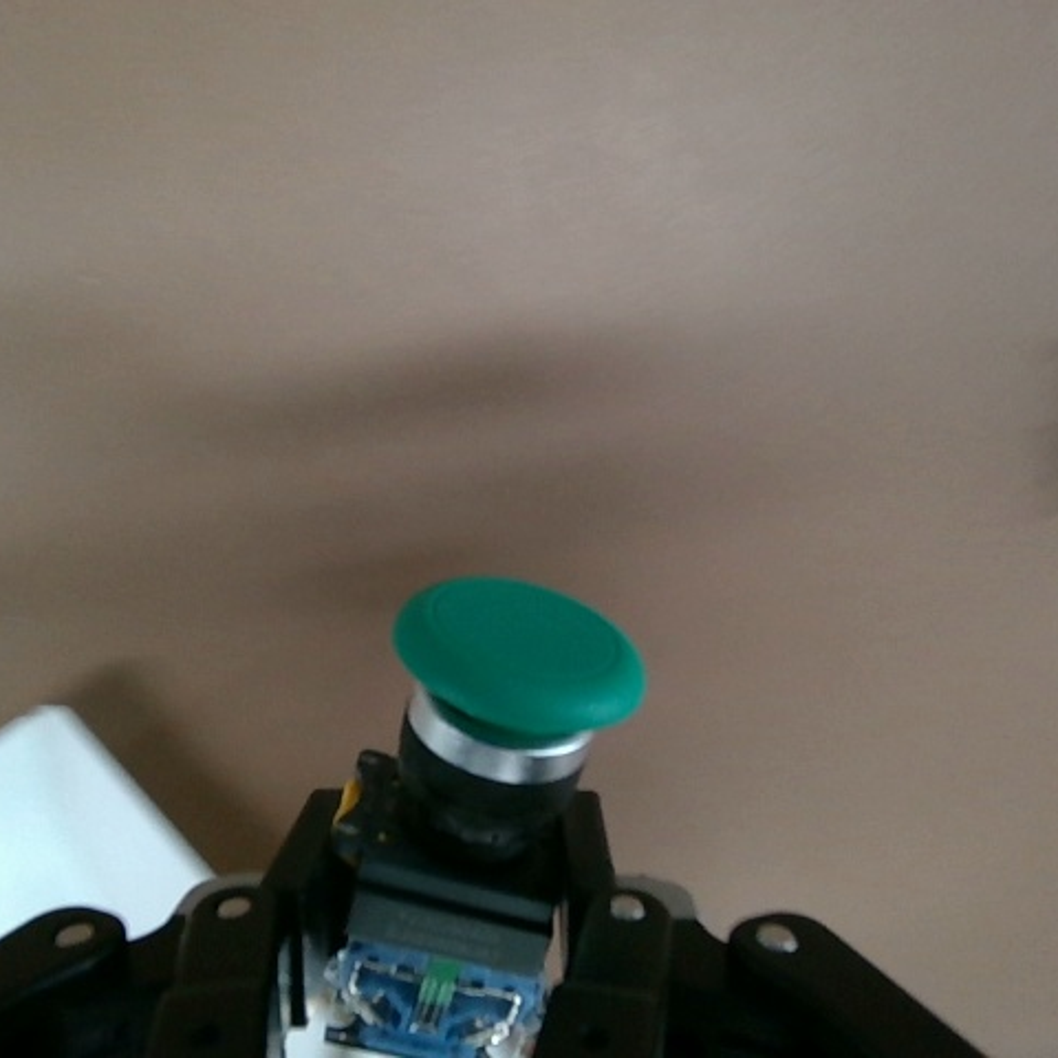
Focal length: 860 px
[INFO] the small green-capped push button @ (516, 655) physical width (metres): 0.039
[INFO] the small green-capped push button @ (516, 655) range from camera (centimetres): 12.8
